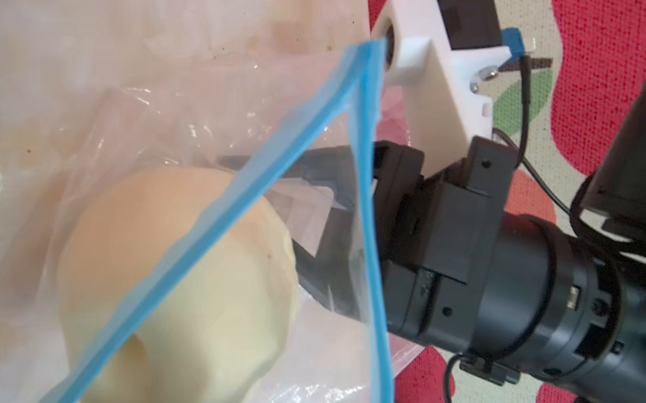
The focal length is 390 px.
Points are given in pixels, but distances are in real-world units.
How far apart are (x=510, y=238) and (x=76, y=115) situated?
15.4 centimetres

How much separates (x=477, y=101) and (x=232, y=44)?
0.369 ft

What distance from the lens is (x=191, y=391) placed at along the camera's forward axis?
0.094m

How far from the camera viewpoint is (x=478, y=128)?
17.6 cm

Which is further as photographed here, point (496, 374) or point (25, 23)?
point (496, 374)

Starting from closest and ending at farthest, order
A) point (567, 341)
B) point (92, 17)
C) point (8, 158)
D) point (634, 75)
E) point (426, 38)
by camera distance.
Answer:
point (8, 158) → point (92, 17) → point (567, 341) → point (426, 38) → point (634, 75)

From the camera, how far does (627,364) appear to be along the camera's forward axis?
15.1cm

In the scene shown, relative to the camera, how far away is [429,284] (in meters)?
0.129

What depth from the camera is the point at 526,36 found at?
0.356m

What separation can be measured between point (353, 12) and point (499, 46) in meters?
0.153

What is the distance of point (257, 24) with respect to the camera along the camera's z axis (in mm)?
205

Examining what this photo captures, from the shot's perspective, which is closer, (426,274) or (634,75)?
(426,274)

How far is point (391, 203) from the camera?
153 millimetres

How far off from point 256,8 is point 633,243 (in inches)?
7.32

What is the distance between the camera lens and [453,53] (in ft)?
0.586

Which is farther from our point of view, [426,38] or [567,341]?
[426,38]

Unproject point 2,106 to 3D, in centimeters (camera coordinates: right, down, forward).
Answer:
(-9.4, -2.6, 9.6)

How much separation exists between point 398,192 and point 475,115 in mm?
50

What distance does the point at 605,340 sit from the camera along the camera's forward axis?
151 mm

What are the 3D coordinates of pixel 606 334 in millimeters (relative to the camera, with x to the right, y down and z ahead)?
(90, 41, 151)

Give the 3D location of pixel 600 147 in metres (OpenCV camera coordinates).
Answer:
(0.206, -0.039, 0.355)

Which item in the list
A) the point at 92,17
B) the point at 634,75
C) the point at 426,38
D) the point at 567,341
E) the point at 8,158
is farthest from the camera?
the point at 634,75
